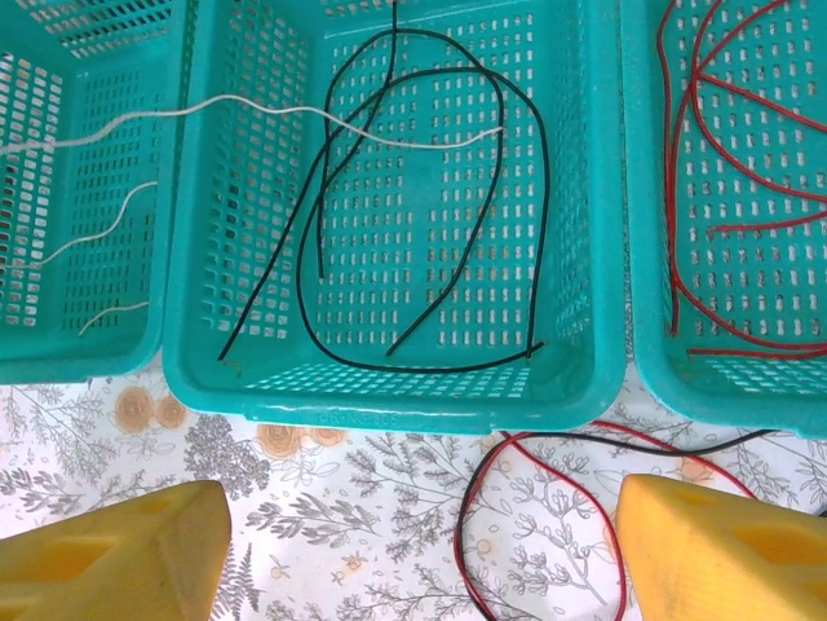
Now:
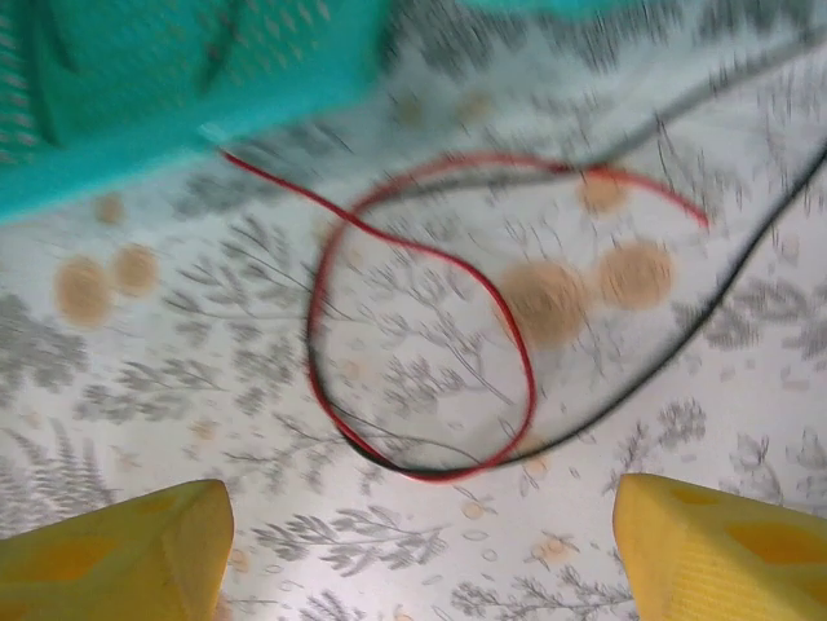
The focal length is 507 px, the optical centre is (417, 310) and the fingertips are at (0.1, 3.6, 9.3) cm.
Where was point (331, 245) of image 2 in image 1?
[491, 453]
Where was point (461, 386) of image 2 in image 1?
[568, 580]
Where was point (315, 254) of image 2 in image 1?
[478, 457]
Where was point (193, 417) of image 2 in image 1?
[346, 549]
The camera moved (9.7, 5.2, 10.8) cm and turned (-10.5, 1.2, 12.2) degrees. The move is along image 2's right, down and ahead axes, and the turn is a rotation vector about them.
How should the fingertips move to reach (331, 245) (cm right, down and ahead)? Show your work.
Same point in image 1: (491, 453)
Lens distortion: small
Without the rotation = (491, 453) rotated by (10.5, -1.2, -12.2) degrees = (496, 340)
Disparity in x = 496 - 331 = 165 px
Pixels from centre = 496 - 417 = 79 px
Depth = (focal length · move right - pixels from centre · move ahead) / disparity = (507 · 9.7 - 79 · 10.8) / 165 = (4917.9 - 853.2) / 165 = 4064.7 / 165 = 24.6 cm
Right of the camera = (x - centre x) · depth / focal length = (331 - 417) · 24.6 / 507 = -4.2 cm
Down from the camera = (y - centre y) · depth / focal length = (245 - 310) · 24.6 / 507 = -3.2 cm
From the fingertips = (right, down, depth) - fingertips = (-4.2, -3.2, 24.6) - (0.1, 3.6, 9.3) = (-4.3, -6.8, 15.3) cm
If I closed now, would that point be between the fingertips? no
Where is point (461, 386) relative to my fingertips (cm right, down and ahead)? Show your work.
Same point in image 1: (568, 580)
Lens distortion: small
Without the rotation = (568, 580) rotated by (10.5, -1.2, -12.2) degrees = (587, 437)
Disparity in x = 587 - 461 = 126 px
Pixels from centre = 587 - 417 = 170 px
Depth = (focal length · move right - pixels from centre · move ahead) / disparity = (507 · 9.7 - 170 · 10.8) / 126 = (4917.9 - 1836) / 126 = 3081.9 / 126 = 24.5 cm
Right of the camera = (x - centre x) · depth / focal length = (461 - 417) · 24.5 / 507 = 2.1 cm
Down from the camera = (y - centre y) · depth / focal length = (386 - 310) · 24.5 / 507 = 3.7 cm
From the fingertips = (right, down, depth) - fingertips = (2.1, 3.7, 24.5) - (0.1, 3.6, 9.3) = (2.0, 0.1, 15.2) cm
If I closed now, would that point be between the fingertips? no
